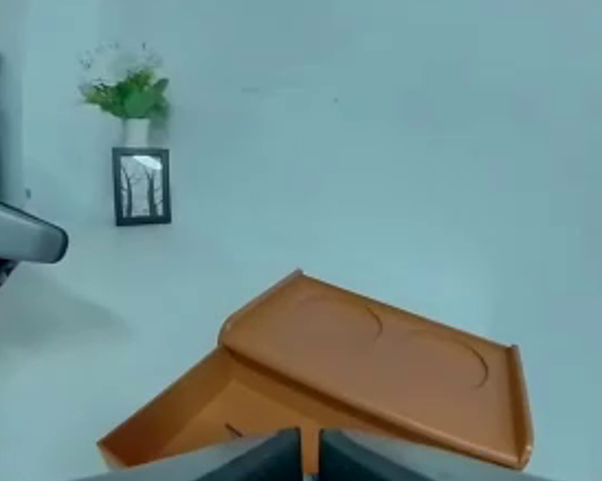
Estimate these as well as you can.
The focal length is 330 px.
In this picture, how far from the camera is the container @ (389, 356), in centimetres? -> about 29.4 cm
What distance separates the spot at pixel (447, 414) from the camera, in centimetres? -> about 23.5 cm
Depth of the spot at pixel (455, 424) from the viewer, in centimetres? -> about 22.5 cm
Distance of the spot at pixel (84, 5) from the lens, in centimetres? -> about 85.5 cm
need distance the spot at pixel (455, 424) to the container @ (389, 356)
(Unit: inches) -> about 3.4 in
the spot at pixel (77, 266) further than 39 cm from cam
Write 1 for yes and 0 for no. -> 1
